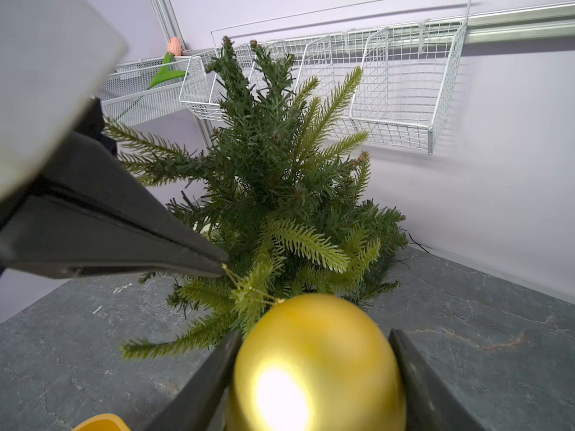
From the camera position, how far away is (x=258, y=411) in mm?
67

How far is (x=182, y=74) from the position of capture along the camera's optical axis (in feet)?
2.258

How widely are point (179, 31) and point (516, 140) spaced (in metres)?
0.863

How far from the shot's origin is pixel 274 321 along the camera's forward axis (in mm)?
79

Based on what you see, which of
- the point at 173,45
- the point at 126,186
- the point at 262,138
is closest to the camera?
the point at 126,186

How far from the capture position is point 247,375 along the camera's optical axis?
7.3 cm

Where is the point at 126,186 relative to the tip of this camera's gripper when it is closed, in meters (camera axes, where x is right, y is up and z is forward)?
(-0.072, 0.059, 0.003)

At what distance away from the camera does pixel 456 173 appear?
41.2cm

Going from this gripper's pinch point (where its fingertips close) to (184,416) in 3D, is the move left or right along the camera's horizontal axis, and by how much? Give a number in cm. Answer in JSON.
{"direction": "left", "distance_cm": 3.5}

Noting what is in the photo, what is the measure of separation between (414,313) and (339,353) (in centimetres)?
42.2

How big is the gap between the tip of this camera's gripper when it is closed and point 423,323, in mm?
394

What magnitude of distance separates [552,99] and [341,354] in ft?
1.457

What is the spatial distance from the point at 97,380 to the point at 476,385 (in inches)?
23.56

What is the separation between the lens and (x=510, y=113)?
32.2 cm

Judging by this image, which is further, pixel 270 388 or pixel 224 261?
pixel 224 261

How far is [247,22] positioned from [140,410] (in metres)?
0.711

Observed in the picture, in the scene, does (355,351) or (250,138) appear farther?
(250,138)

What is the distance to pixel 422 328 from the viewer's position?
0.390 m

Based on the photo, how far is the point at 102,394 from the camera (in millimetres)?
429

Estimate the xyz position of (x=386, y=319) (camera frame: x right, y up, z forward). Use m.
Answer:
(0.177, -0.172, 0.416)

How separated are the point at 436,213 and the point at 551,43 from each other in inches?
11.47

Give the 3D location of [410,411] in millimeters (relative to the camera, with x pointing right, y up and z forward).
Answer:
(37, -55, 71)

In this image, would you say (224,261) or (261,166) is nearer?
(224,261)

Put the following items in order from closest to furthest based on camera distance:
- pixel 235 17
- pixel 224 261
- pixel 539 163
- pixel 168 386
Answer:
pixel 224 261 → pixel 539 163 → pixel 168 386 → pixel 235 17

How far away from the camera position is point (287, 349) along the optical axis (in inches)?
2.82

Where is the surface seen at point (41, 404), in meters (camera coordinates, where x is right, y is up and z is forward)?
(-0.391, -0.283, 0.439)

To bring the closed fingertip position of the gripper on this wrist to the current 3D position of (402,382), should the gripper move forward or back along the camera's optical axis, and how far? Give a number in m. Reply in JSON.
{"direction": "back", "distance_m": 0.019}
